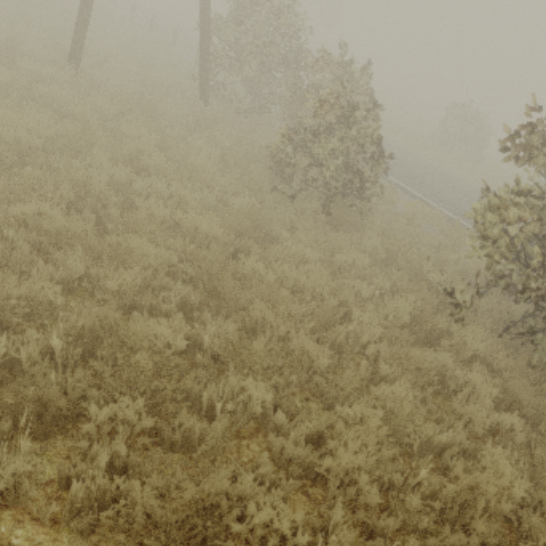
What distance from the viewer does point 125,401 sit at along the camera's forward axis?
3937 millimetres

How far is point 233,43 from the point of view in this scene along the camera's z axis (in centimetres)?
1774

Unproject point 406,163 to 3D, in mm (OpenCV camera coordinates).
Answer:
(5142, -4026, 19713)

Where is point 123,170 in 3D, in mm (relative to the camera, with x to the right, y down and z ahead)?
(-2191, -1477, 8549)

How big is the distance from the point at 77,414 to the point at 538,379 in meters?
6.18

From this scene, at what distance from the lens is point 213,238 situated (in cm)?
787

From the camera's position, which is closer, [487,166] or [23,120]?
[23,120]

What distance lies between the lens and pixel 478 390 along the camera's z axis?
19.1ft

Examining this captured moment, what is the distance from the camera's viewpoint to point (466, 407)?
5371 mm

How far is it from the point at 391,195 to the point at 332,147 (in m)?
4.18

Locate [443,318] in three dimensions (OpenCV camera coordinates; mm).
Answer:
(2505, 673, 7209)

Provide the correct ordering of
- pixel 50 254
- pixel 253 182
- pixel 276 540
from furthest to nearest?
pixel 253 182 > pixel 50 254 > pixel 276 540

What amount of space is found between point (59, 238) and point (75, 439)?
3.05m

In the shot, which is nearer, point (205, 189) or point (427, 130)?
point (205, 189)

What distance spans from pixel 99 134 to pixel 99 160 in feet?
5.79

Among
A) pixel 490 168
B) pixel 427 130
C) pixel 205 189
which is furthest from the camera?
pixel 427 130

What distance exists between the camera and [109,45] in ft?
63.3

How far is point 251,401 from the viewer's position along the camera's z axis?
462 cm

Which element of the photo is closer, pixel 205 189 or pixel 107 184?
pixel 107 184

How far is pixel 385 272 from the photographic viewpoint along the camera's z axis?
9.26 meters

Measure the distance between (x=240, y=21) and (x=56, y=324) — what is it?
13119 millimetres

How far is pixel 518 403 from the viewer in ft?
19.3

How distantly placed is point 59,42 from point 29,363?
1549cm
